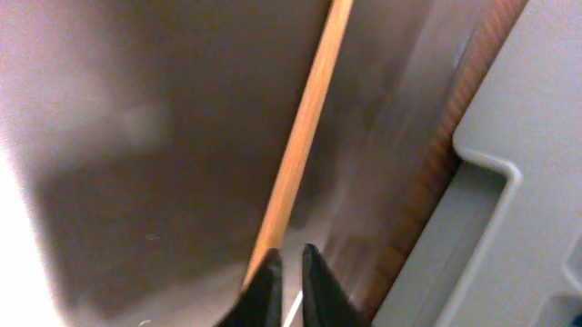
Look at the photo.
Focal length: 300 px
The distance between the lens and the spot at (x=503, y=242) is 11.8 centimeters.
The distance between the lens and the spot at (x=376, y=123) is 11.7 centimeters.
The distance between the lens and the spot at (x=61, y=195) is 6.9 centimeters.
The distance between the lens and the spot at (x=463, y=143) is 14.3 centimeters.
The distance between the lens and the spot at (x=109, y=239) is 7.6 centimeters.
The distance between the lens and the spot at (x=227, y=238) is 9.3 centimeters.
From where the picture was taken, the spot at (x=414, y=260) is about 15.1 centimeters away.
As the crow flies, the spot at (x=109, y=239) to the spot at (x=463, y=143) is 15.1 centimeters.
